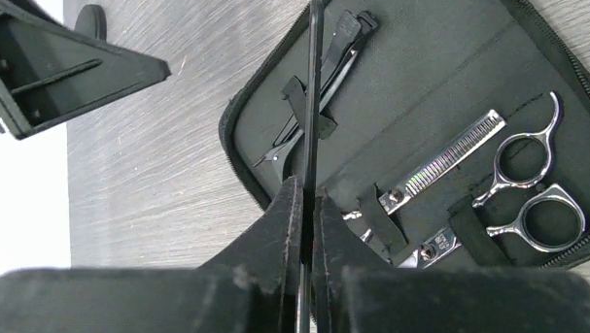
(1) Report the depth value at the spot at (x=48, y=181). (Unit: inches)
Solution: Roughly 30.7 inches from the viewpoint.
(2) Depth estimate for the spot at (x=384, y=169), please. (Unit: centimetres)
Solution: It's about 25.0 centimetres away.
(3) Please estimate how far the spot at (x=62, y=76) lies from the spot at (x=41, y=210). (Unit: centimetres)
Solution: roughly 62.9 centimetres
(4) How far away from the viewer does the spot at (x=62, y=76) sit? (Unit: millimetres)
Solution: 239 millimetres or so.
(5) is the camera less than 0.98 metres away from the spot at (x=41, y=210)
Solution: Yes
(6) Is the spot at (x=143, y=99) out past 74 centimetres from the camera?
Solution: No
